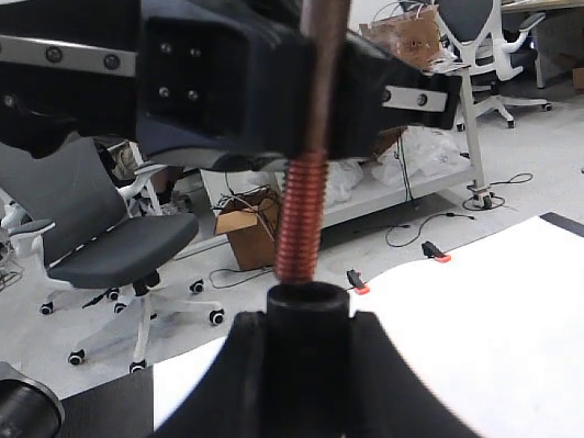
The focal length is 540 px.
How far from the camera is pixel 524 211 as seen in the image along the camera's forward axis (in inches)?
92.93

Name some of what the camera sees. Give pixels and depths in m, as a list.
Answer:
- black sleeve (306, 344): 0.106 m

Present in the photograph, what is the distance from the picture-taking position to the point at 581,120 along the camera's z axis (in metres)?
3.220

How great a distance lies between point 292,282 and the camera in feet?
0.386

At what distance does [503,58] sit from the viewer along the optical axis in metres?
3.386

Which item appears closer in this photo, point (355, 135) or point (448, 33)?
point (355, 135)

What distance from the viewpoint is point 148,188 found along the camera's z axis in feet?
8.864

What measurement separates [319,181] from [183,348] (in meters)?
2.053

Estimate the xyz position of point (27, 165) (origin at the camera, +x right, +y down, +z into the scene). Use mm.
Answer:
(-1022, -209, 2121)

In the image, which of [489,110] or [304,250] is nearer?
[304,250]

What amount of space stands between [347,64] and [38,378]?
2.347 meters

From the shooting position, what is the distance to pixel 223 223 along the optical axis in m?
2.461

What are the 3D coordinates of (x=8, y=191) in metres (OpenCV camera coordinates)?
(-1.046, -0.102, 2.024)

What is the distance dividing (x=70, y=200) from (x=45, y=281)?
0.326m

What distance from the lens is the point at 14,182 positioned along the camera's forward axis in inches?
81.23

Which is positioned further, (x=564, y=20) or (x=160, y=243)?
(x=564, y=20)

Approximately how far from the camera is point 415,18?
7.754ft

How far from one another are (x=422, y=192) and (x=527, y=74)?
2333 mm
